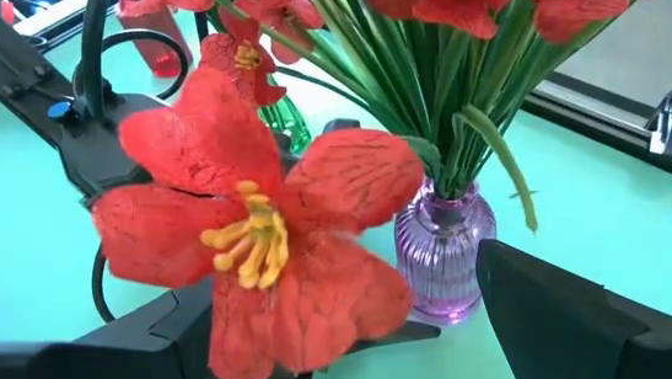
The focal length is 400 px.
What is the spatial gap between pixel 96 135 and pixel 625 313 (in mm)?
239

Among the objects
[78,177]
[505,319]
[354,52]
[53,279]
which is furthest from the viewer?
[53,279]

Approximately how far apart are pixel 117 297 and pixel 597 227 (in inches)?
15.68

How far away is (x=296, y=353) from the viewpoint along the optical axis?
61 mm

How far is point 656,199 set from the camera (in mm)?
309

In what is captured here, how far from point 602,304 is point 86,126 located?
246mm

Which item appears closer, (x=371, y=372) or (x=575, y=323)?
(x=575, y=323)

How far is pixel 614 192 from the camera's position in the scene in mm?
319

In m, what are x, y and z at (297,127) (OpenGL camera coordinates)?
(-0.037, 0.061, -0.395)

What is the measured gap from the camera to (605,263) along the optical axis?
0.29 meters

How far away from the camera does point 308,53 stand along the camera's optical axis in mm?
136

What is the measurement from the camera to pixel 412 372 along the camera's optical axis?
26.7 cm

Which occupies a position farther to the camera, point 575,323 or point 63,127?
point 63,127

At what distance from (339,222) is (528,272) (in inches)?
1.73

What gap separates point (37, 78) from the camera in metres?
0.27

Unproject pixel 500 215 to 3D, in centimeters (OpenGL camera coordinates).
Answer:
(13.6, -2.2, -32.7)

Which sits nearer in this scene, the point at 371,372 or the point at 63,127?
the point at 63,127

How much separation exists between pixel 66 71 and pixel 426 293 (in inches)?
22.76

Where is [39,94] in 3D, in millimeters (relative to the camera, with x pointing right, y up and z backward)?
(-198, 64, -270)

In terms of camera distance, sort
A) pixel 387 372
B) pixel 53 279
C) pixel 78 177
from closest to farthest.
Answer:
pixel 78 177 < pixel 387 372 < pixel 53 279

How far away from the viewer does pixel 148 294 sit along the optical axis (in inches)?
13.39

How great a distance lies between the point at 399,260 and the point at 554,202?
0.554 feet

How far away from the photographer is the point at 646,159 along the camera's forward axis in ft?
1.07
